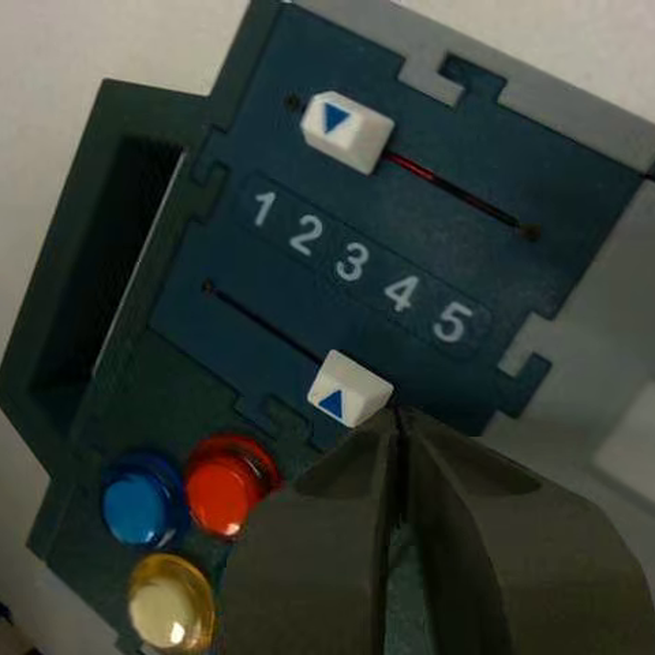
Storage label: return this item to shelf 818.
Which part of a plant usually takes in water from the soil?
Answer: The roots
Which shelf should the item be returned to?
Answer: Shelf 818
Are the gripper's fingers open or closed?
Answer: Closed together
how long is the thing, the top slider at (348, 131)
Answer in cm.
Answer: 2.0 centimetres
how wide would u say the top slider at (348, 131) is
Answer in cm.
Answer: 1.3 centimetres
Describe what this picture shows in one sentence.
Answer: A gripper is near a dark panel that has two white sliders with blue triangles, the numbers 1 to 5, and blue, red and yellow buttons.
